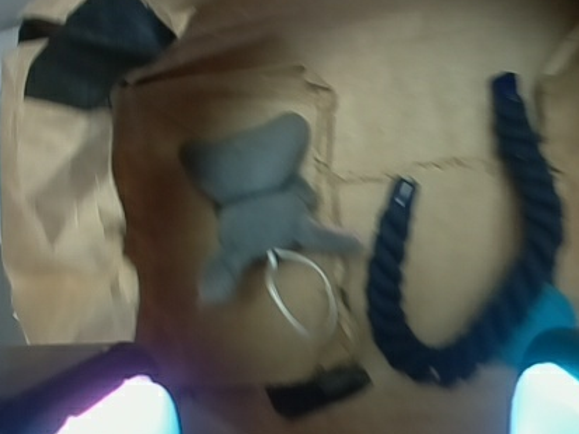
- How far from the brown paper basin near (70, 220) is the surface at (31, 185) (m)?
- 0.013 m
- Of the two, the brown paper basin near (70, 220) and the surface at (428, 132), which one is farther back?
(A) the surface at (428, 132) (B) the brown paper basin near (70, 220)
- (A)
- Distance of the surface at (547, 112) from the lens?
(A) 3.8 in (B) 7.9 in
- (B)
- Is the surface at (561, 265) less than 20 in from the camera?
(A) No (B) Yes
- (B)
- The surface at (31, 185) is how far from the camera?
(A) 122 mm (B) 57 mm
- (A)
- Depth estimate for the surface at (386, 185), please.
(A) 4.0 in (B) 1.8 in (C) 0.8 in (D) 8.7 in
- (D)
